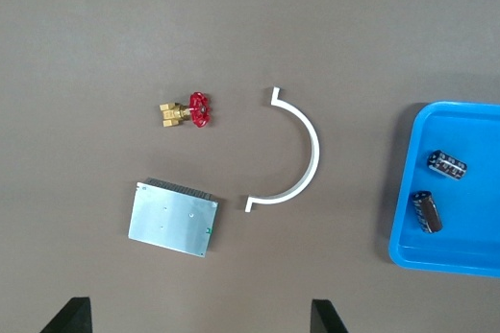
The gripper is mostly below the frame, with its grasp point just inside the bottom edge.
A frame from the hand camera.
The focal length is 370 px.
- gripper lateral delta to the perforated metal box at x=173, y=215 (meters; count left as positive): 0.071
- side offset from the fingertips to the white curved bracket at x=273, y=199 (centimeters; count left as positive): -8.7
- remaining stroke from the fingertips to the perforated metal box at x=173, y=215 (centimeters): 42.4
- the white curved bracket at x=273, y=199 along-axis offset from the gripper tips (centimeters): 42.3
